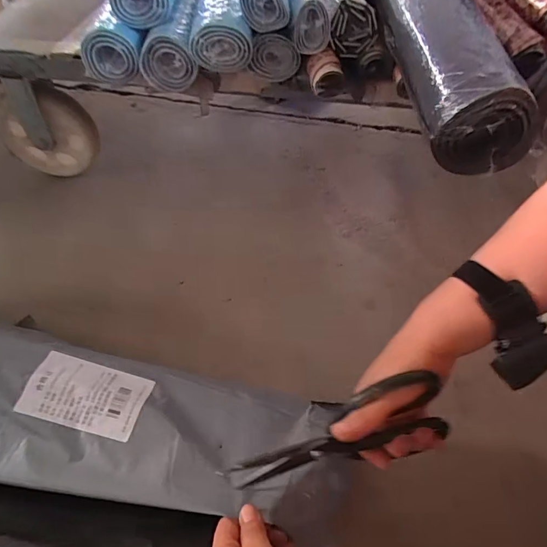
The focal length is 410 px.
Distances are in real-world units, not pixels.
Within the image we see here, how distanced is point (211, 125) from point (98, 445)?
0.893 metres

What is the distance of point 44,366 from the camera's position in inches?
18.22

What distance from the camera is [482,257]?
360 mm

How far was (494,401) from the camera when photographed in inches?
23.57

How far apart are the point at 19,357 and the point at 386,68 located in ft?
2.133

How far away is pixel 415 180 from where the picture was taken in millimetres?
963

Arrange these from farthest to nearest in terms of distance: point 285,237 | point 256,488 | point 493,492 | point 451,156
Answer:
point 285,237
point 493,492
point 451,156
point 256,488

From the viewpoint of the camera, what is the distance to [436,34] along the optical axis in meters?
0.457

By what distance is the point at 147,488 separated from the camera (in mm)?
393

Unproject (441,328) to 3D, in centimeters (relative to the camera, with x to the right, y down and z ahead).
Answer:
(14.4, 4.7, 35.2)

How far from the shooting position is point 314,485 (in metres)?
0.423

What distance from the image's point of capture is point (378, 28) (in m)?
0.595

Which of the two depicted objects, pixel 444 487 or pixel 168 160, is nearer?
pixel 444 487

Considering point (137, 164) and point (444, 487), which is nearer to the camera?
point (444, 487)

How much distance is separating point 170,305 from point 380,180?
580 mm

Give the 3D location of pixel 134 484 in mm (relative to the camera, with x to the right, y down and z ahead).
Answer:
(-134, 203, 396)

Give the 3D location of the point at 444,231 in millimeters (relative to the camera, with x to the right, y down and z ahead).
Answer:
(351, -86, 837)

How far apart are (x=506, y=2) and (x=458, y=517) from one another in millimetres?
752

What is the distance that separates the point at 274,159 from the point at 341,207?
0.712 ft

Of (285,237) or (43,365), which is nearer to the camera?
(43,365)

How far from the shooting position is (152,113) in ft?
3.612

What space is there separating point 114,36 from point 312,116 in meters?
0.679

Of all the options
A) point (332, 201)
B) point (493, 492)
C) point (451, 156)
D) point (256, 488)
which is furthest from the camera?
point (332, 201)
